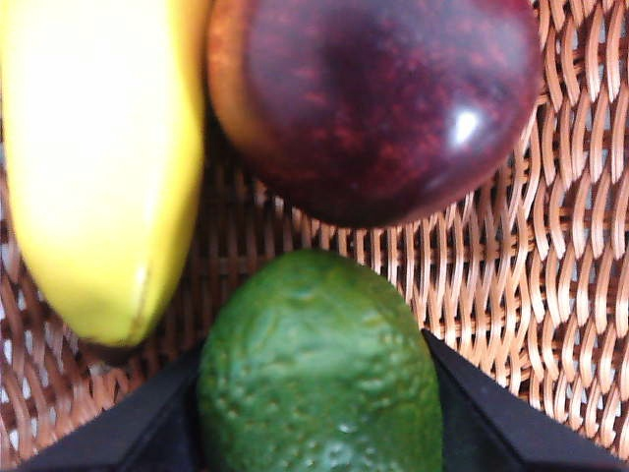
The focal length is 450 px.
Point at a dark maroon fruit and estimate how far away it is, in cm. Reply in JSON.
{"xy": [374, 99], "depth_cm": 7.5}
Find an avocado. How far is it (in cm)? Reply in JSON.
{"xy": [320, 374], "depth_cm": 7.8}
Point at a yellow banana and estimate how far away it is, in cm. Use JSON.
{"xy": [99, 147], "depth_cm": 8.7}
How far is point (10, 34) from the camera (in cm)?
8.3
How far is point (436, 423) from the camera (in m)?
0.090
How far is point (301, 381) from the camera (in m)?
0.078
